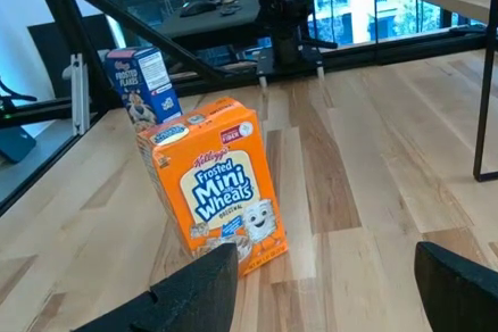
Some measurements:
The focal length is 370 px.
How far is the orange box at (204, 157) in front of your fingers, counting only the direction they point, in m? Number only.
0.134
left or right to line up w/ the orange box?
left
